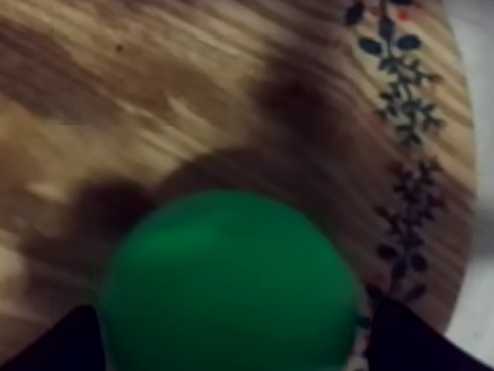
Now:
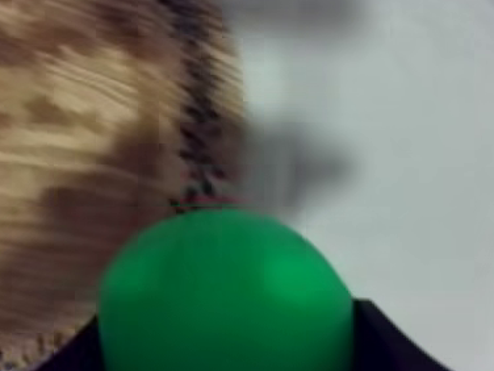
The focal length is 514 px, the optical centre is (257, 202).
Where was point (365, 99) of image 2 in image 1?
out of view
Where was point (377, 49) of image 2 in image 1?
out of view
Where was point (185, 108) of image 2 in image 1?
[380, 245]
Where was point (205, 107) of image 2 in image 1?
[413, 247]
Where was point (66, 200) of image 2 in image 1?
hidden
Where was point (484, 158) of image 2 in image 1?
out of view
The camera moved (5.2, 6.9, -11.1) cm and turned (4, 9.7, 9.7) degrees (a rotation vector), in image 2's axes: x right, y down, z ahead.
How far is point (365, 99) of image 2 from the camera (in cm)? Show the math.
Same point in image 1: out of view, so can't triangulate
Estimated depth ≈ 30.1 cm
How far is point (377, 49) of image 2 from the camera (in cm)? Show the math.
Same point in image 1: out of view, so can't triangulate
Estimated depth ≈ 29.7 cm
